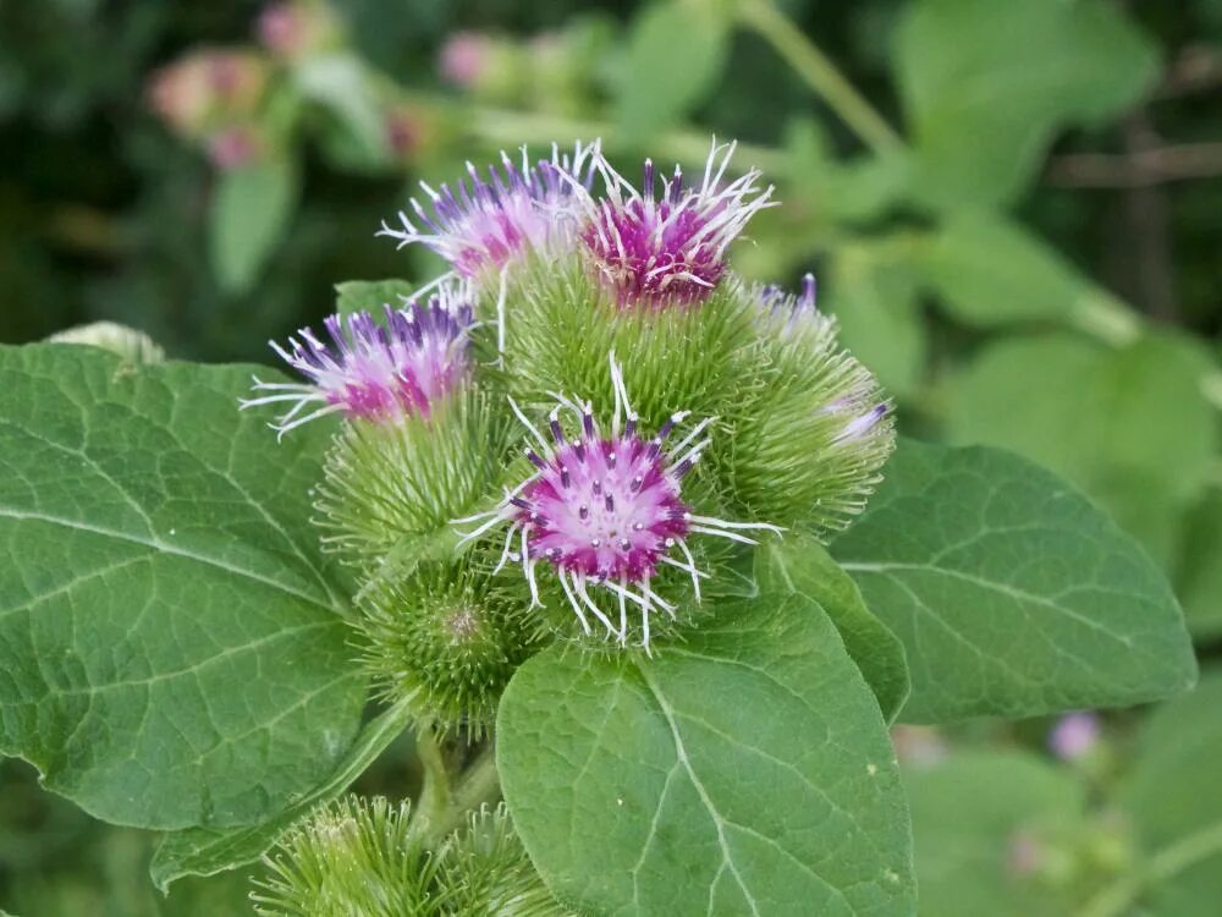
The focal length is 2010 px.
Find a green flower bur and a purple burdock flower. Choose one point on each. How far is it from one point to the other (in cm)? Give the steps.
Green flower bur: at (804, 422), depth: about 19.6 cm
Purple burdock flower: at (607, 511), depth: about 18.3 cm
Difference in the image plane: about 2.1 cm
Depth difference = 19.6 - 18.3 = 1.3 cm
Total distance = sqrt(difference in the image plane^2 + depth difference^2) = sqrt(2.1^2 + 1.3^2) = 2.5 cm
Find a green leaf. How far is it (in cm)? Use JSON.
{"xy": [1009, 589], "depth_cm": 21.7}
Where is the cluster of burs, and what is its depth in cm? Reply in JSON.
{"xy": [571, 427], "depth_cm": 19.1}
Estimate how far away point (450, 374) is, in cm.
19.9
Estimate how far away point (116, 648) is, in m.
0.189
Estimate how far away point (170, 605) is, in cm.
19.2
